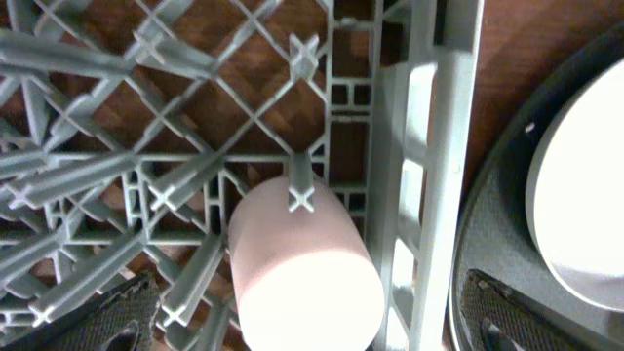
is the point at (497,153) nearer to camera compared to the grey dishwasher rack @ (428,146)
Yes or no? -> No.
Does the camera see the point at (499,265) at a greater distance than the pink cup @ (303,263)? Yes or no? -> Yes.
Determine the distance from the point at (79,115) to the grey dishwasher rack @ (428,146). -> ~19.1cm
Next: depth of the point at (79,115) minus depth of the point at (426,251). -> Approximately 5.8cm.
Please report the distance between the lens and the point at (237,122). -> Somewhere near 20.0cm.
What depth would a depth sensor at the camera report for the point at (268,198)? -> About 16.3cm from the camera.
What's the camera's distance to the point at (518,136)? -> It's 21.1cm away.
